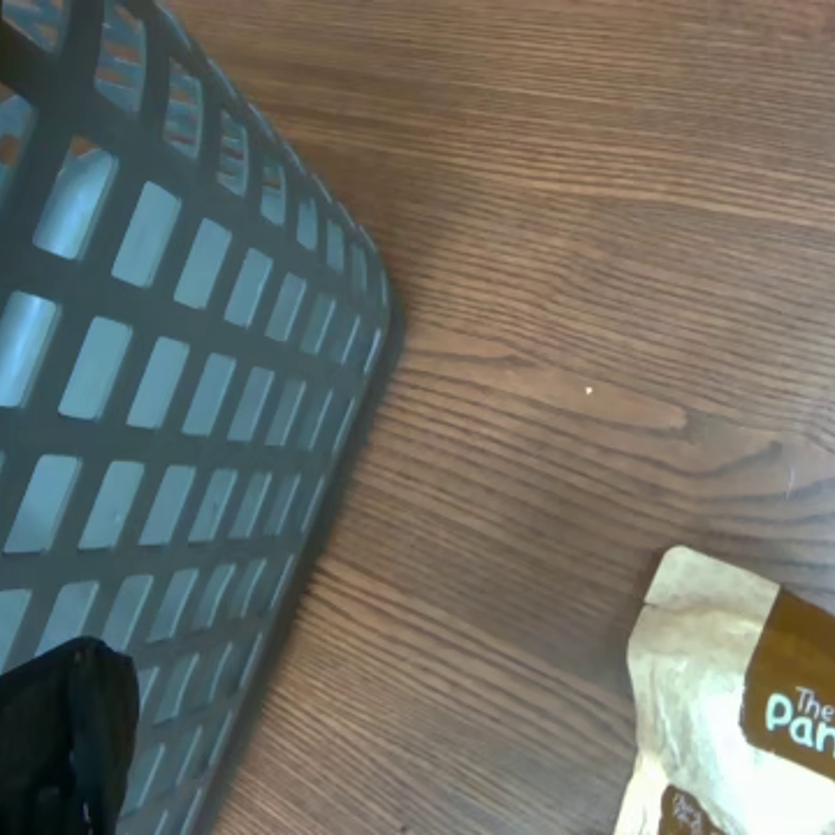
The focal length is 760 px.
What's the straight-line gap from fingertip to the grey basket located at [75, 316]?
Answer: 5 inches
